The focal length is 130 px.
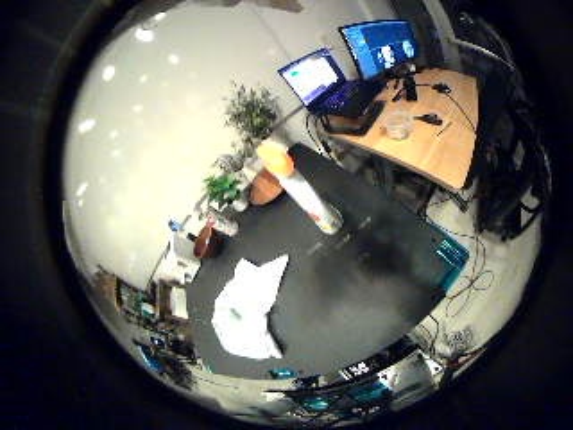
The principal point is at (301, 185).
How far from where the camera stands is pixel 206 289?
0.44 meters

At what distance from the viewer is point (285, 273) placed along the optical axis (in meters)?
0.35

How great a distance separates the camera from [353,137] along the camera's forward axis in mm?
589

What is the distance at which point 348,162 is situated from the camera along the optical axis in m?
1.21

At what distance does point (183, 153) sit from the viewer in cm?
56.2

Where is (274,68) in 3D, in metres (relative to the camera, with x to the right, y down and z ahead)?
(-0.163, -0.623, 0.586)

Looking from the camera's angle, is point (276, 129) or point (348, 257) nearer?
point (348, 257)

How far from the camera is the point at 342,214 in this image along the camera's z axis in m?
0.39

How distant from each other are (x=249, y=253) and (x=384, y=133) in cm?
73.8

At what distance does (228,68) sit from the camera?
19.04 inches

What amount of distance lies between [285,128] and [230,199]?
513mm

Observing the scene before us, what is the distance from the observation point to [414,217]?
27.1 cm

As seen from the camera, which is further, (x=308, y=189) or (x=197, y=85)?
(x=197, y=85)

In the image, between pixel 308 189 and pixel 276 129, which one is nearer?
pixel 308 189

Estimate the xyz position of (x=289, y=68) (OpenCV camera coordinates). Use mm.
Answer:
(-70, -516, 491)

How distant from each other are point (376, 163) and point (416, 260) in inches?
22.43

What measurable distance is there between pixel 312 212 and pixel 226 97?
2.314ft

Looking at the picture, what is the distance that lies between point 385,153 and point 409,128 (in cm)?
14.0

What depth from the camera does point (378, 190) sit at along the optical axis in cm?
36.8

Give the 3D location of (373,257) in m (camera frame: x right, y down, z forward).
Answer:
(0.164, 0.177, 0.274)

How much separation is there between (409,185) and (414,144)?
0.91m

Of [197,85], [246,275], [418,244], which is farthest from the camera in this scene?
[197,85]

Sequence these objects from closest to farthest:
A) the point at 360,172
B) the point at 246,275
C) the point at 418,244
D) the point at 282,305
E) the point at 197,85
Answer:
the point at 418,244
the point at 282,305
the point at 246,275
the point at 197,85
the point at 360,172
